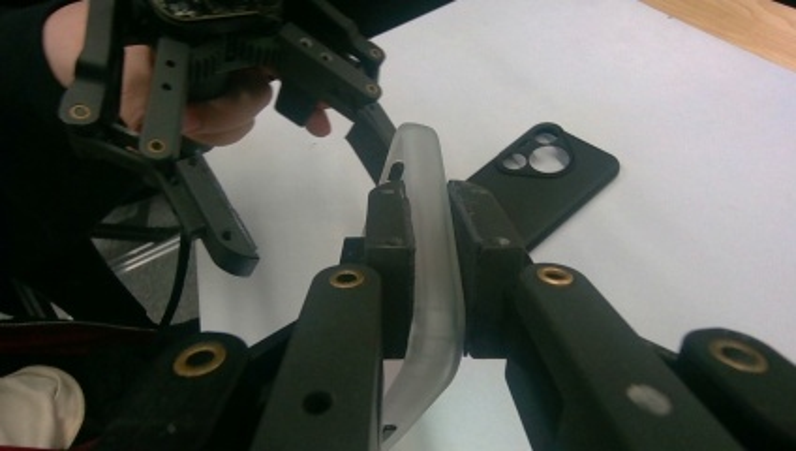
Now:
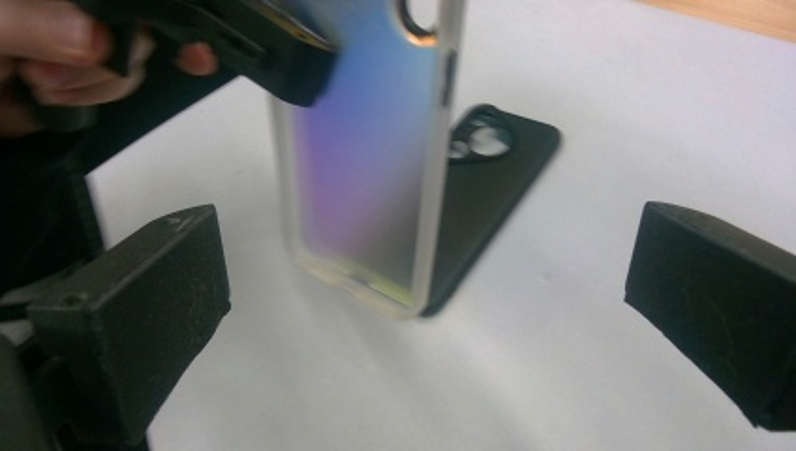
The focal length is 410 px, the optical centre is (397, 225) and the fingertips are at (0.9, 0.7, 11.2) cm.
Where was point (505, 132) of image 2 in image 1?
[565, 153]
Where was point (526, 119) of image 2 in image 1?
[587, 144]
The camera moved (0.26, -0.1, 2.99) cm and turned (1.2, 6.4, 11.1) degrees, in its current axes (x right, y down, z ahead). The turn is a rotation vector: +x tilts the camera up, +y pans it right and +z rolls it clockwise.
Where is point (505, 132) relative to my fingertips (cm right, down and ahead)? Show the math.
Same point in image 1: (565, 153)
Lens distortion: small
Without the rotation = (565, 153) rotated by (-1.2, -6.4, -11.1) degrees = (498, 139)
Disparity in x = 498 − 505 = -7 px, too small to triangulate
Depth ≈ 29.7 cm
Right of the camera = (x − centre x) × depth ÷ focal length = (505 − 397) × 29.7 ÷ 410 = 7.8 cm
Down from the camera = (y − centre y) × depth ÷ focal length = (132 − 225) × 29.7 ÷ 410 = -6.7 cm
From the fingertips = (right, down, depth) − fingertips = (7.8, -6.7, 29.7) − (0.9, 0.7, 11.2) = (6.9, -7.4, 18.5) cm
Between the fingers? no
